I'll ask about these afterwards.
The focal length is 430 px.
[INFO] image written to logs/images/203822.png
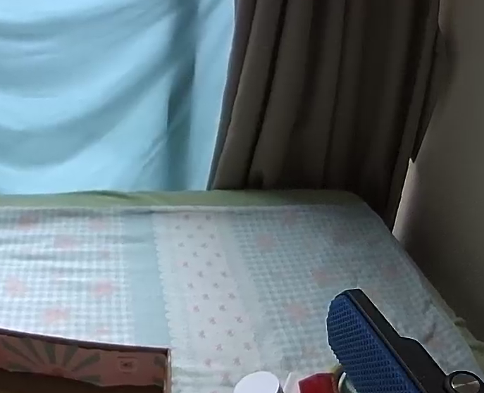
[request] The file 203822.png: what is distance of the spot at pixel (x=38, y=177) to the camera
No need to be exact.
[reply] ~1202 millimetres
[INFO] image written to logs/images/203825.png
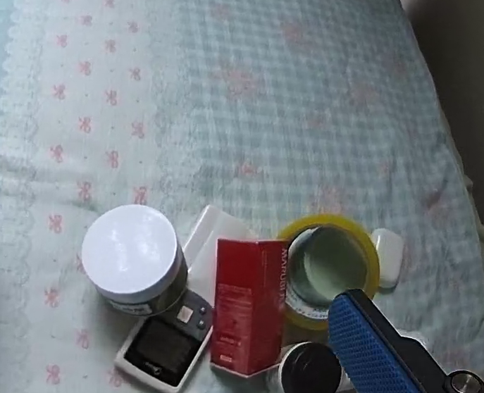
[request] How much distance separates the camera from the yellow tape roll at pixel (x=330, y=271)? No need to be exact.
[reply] ~368 millimetres
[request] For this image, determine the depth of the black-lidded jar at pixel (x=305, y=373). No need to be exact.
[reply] ~329 millimetres
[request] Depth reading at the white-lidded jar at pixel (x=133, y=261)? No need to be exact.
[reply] ~281 millimetres
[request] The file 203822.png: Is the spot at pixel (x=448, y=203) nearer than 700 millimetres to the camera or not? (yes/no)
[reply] no
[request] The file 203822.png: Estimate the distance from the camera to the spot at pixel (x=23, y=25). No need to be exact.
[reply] ~981 millimetres
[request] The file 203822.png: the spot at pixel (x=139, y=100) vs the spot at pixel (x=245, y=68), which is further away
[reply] the spot at pixel (x=139, y=100)
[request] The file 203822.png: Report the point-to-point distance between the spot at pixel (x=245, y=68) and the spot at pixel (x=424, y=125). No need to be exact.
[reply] ~527 millimetres
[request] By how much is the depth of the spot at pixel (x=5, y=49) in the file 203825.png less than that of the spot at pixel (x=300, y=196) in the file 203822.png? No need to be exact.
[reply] 814 millimetres
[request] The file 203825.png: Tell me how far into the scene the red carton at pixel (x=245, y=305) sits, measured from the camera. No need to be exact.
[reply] ~315 millimetres
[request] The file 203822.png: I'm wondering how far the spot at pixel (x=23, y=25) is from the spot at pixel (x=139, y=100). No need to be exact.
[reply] ~391 millimetres
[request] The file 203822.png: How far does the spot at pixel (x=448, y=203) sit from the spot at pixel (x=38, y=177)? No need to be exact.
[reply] ~1179 millimetres
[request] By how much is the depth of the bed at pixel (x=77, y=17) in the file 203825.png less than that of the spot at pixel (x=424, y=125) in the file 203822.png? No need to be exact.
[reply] 731 millimetres
